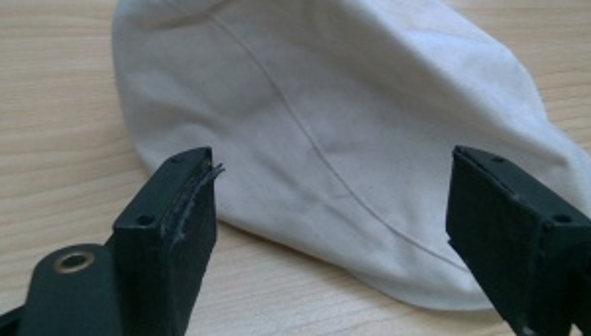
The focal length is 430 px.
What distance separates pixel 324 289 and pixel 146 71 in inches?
4.74

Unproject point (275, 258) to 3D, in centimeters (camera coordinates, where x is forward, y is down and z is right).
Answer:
(19.5, 4.1, -0.9)

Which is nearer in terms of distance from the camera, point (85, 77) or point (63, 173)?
point (63, 173)

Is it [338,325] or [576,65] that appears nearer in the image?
[338,325]

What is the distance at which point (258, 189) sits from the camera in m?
0.187

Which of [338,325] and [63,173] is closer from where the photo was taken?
[338,325]

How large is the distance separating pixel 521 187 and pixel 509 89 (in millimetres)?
164

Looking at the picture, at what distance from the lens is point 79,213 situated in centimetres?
19.5

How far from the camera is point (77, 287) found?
6.0 centimetres

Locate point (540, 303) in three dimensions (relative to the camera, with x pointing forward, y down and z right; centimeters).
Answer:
(7.4, 2.3, 4.2)

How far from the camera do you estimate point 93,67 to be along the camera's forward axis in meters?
0.248

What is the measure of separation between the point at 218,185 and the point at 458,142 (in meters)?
0.105

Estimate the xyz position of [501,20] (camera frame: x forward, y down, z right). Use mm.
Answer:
(333, -116, 162)

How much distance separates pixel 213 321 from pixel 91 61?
0.171 metres

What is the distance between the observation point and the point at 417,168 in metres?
0.183

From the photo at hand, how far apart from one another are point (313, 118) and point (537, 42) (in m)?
0.237

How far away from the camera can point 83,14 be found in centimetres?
27.4

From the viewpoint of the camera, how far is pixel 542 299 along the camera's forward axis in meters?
0.074

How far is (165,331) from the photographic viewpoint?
0.240ft

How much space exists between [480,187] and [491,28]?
0.934 feet

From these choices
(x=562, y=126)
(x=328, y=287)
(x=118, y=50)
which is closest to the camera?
(x=118, y=50)

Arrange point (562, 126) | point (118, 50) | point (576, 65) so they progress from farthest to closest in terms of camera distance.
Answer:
1. point (576, 65)
2. point (562, 126)
3. point (118, 50)

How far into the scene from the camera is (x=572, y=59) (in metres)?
0.315
